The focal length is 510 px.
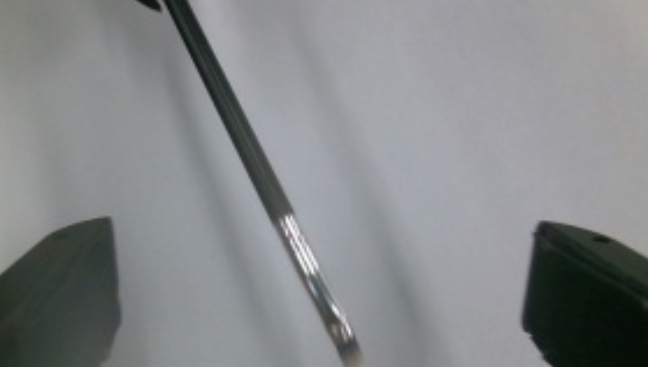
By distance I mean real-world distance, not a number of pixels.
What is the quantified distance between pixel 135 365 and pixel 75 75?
0.114 meters

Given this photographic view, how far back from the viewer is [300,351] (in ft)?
0.525

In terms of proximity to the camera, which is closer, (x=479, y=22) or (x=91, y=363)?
(x=91, y=363)

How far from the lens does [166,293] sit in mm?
165

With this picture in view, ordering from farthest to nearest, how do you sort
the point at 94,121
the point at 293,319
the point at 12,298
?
1. the point at 94,121
2. the point at 293,319
3. the point at 12,298

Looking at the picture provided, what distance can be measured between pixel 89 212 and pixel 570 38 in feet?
0.610

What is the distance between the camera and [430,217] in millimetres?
174

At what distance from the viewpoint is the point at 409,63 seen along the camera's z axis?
193mm

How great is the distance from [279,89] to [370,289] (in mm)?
80

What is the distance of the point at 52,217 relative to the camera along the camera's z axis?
6.83 inches

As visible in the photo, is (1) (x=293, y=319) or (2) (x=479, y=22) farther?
(2) (x=479, y=22)

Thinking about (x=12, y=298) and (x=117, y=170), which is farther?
(x=117, y=170)

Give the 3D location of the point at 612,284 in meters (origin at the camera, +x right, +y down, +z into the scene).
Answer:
(0.043, 0.015, 0.078)

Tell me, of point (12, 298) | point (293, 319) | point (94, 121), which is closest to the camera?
point (12, 298)

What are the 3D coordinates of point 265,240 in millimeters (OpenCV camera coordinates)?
(-20, 20, 172)

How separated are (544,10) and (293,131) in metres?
0.105

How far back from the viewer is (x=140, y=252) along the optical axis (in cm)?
17.0

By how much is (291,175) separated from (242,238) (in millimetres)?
28

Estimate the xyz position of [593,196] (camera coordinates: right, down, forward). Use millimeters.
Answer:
(89, 5, 177)

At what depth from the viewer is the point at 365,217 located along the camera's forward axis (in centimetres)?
17.5

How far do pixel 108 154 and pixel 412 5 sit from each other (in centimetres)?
12.9

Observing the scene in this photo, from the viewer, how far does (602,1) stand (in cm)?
20.1

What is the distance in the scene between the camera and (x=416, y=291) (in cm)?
16.6
